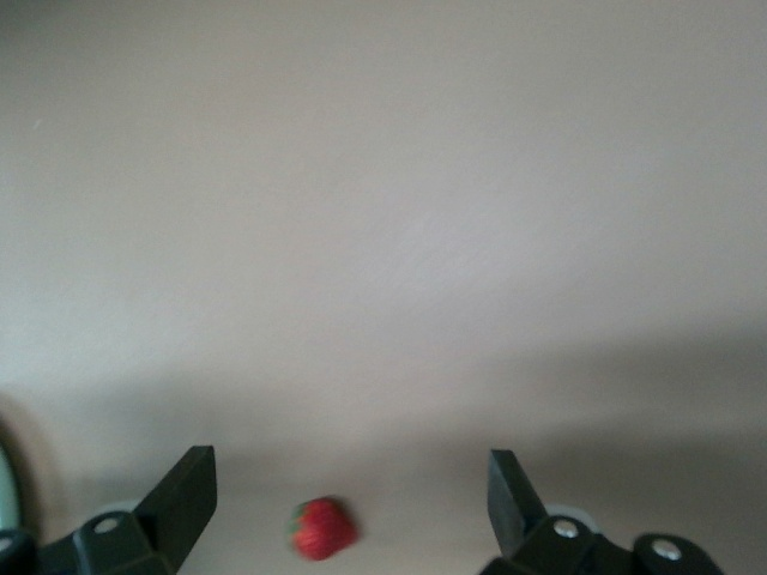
For the fingers to line up with the red strawberry, the hand should shift 0.025 m to the left.
To be level with the red strawberry, the gripper must still advance 0.097 m.
